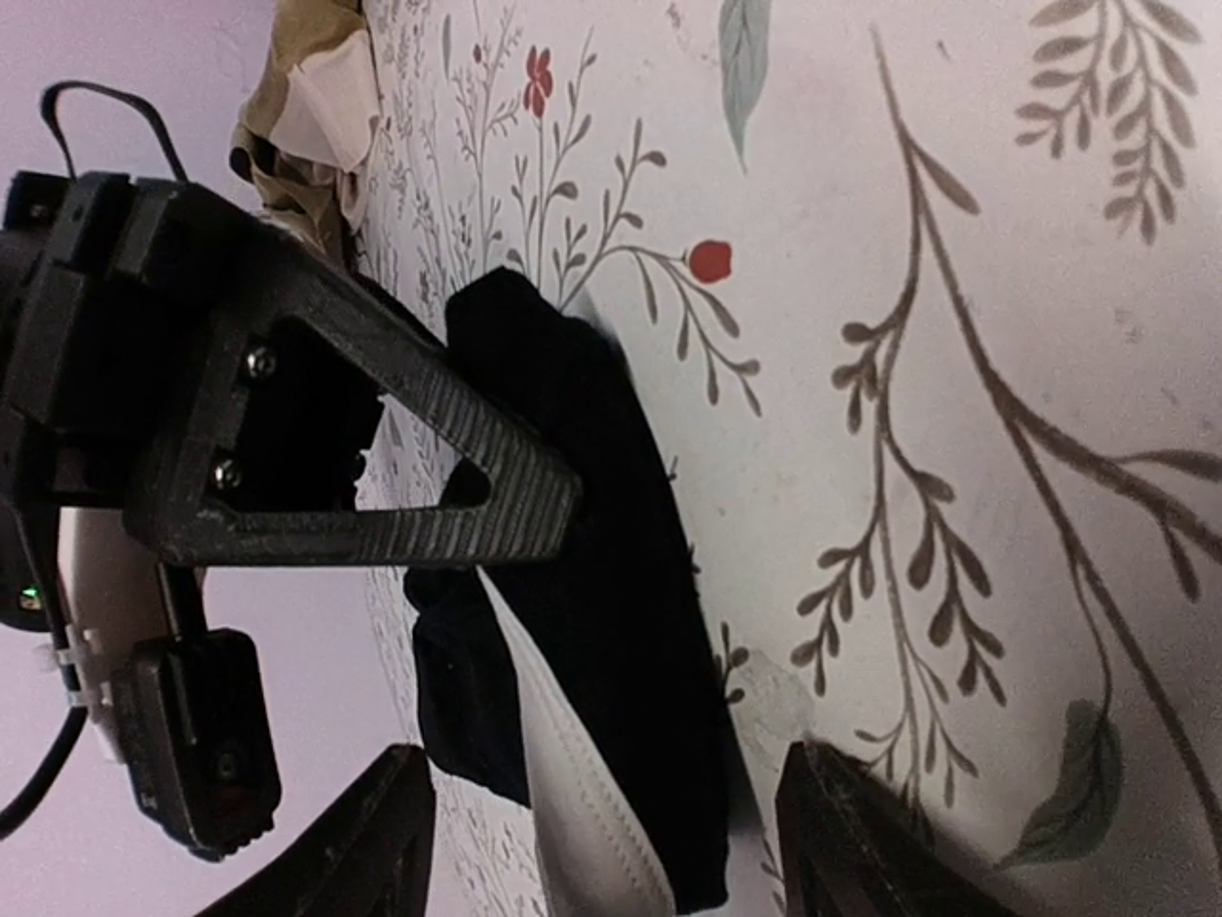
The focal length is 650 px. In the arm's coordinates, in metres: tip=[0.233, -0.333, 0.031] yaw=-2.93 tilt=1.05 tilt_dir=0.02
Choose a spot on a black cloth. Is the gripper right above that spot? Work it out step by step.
Black cloth: pixel (608, 610)
Where the gripper would land: (608, 778)
Gap right in the picture ≈ -0.013 m
Gap up in the picture ≈ 0.023 m
Picture right, in the arm's axes = (cos(yaw), sin(yaw)) = (cos(-2.93), sin(-2.93)) = (-0.978, -0.210)
Picture up, in the arm's axes = (-sin(yaw), cos(yaw)) = (0.210, -0.978)
Move = gap right × picture right + gap up × picture up = -0.013 × (-0.978, -0.210) + 0.023 × (0.210, -0.978) = (0.018, -0.020) m
Goal = tip + move = (0.233, -0.333) + (0.018, -0.020) = (0.251, -0.353) m
Distance to move = √(0.018² + (-0.020)²) = 0.027 m
Lined up (within 0.02 m)? 0.027 ≥ 0.02, so no
